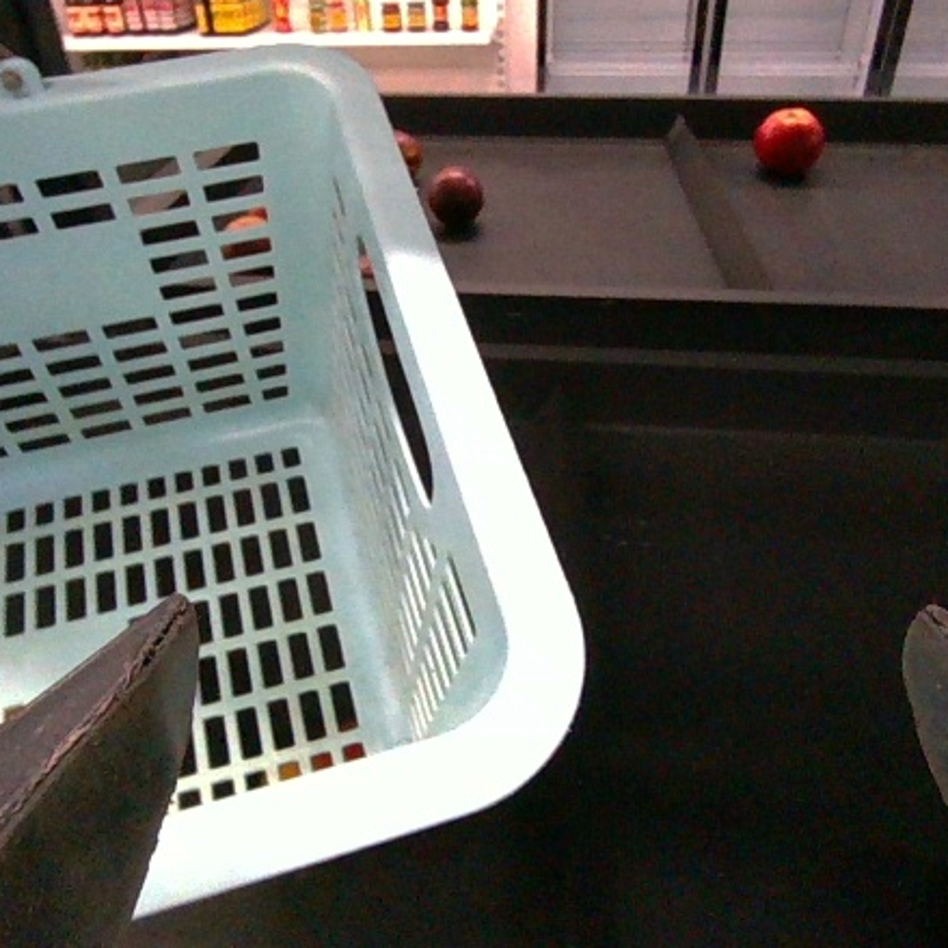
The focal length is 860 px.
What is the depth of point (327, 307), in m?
0.406
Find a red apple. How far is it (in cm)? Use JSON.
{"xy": [787, 139], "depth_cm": 116.9}
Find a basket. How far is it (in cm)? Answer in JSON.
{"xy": [458, 452], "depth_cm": 23.1}
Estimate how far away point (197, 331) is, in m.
0.405
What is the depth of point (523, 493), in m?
0.224
